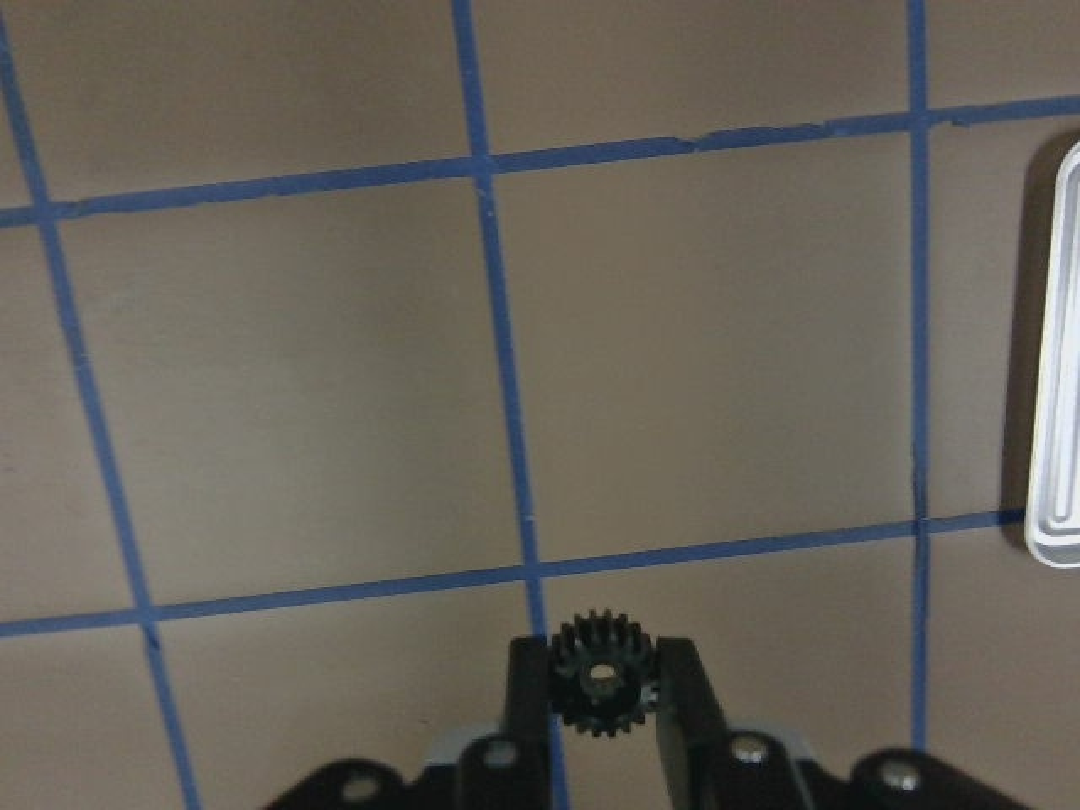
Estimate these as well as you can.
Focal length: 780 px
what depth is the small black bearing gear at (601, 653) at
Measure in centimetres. It's 14.7 cm away.
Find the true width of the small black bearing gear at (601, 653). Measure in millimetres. Looks like 18 mm.
